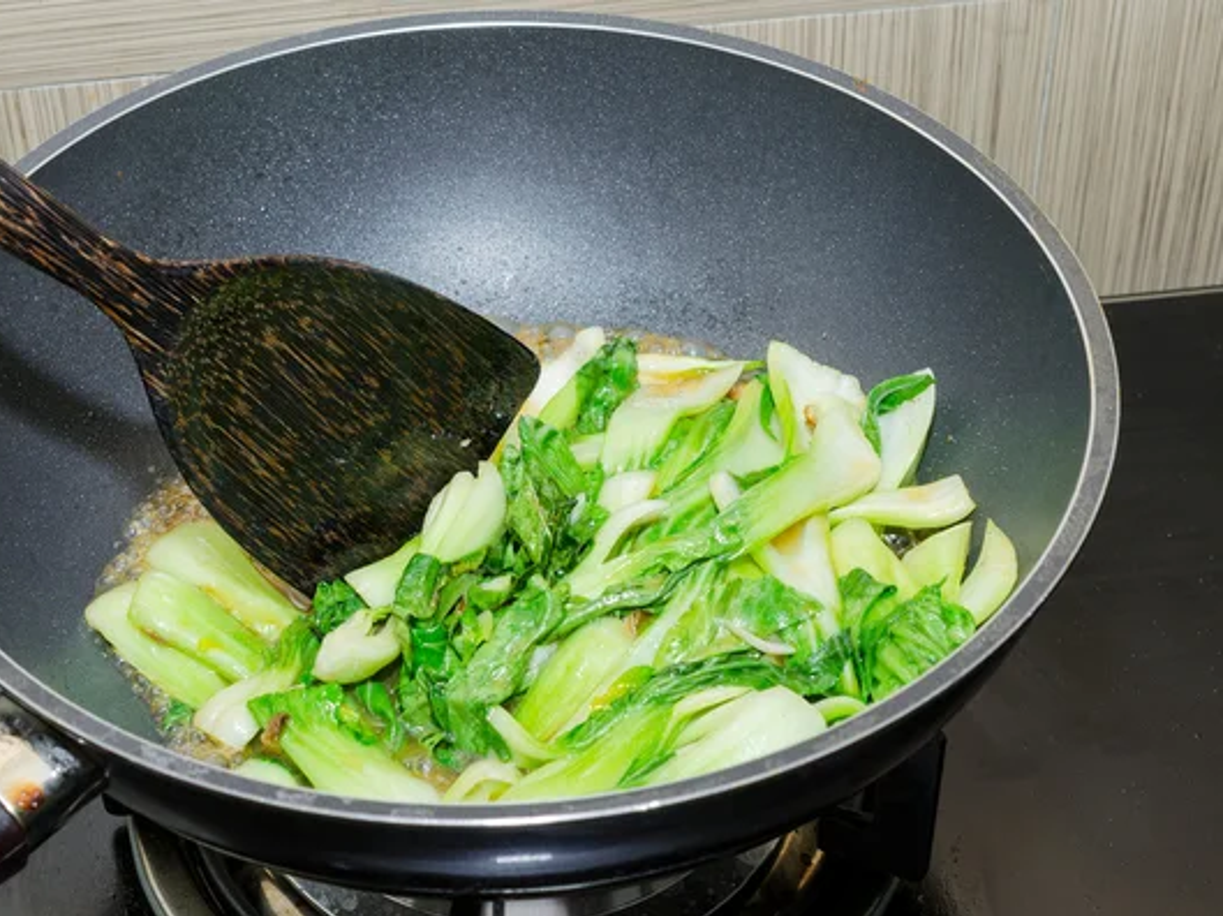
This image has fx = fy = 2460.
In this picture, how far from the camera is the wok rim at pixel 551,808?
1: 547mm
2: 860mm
1
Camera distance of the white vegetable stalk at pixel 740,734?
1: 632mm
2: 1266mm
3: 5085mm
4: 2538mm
1
